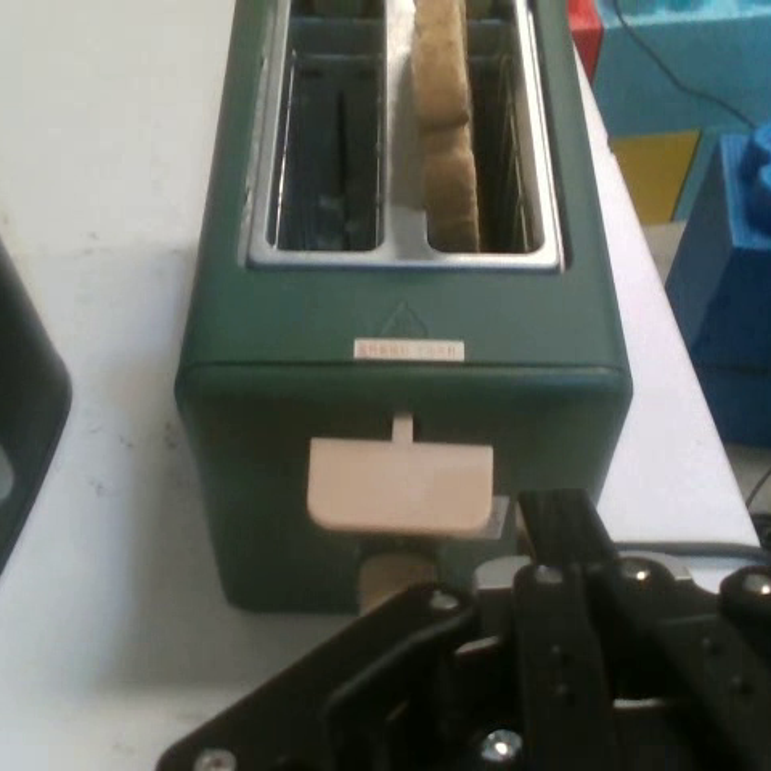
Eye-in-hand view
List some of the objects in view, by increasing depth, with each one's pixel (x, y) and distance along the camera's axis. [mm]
green toaster: [354, 391]; 262 mm
bread slice: [440, 77]; 273 mm
yellow block: [654, 167]; 1181 mm

